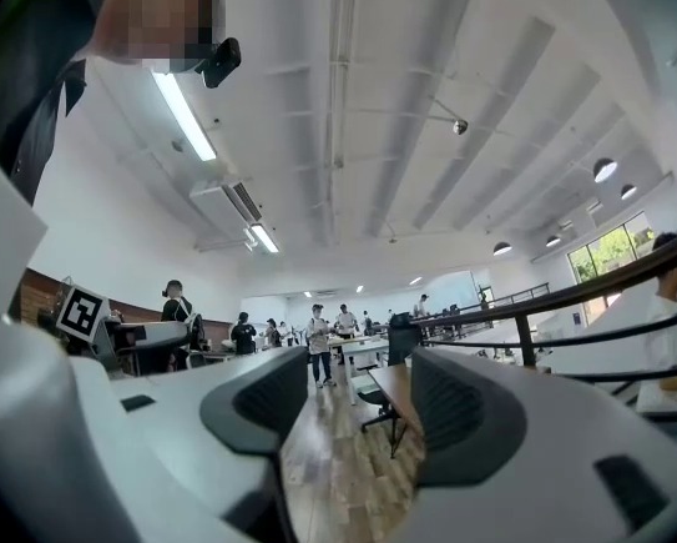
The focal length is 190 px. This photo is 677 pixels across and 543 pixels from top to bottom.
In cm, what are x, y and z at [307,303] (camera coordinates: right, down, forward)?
(-89.5, 93.1, 534.8)

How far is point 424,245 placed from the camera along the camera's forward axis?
17.196 feet

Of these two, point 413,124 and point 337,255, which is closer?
point 413,124

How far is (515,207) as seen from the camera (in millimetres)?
3859

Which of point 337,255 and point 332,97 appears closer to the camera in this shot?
point 332,97

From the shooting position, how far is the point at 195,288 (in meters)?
3.176

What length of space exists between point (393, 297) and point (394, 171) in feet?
11.469

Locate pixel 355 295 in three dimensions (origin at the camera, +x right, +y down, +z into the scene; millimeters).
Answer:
(492, 681, 5322)

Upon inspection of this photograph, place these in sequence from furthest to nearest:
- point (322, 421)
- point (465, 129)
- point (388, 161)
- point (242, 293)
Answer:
point (242, 293), point (388, 161), point (322, 421), point (465, 129)

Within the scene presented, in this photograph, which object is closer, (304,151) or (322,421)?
(322,421)

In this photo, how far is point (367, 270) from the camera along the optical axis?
203.10 inches

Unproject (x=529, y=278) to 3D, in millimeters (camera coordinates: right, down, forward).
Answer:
(6180, 401, 4392)

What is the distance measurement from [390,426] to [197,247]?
425.5 cm

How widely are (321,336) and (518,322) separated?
11.388 ft

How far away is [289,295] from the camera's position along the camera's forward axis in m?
5.206

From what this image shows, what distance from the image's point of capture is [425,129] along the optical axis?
2.065 m

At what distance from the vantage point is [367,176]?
10.417 feet

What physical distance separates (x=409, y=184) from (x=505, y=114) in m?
2.219

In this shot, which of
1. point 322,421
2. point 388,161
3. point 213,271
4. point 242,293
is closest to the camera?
point 322,421

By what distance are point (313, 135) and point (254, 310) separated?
460.3 centimetres

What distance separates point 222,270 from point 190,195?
258.1 cm

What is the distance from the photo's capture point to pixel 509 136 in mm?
2119

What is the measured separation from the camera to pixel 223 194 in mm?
2119
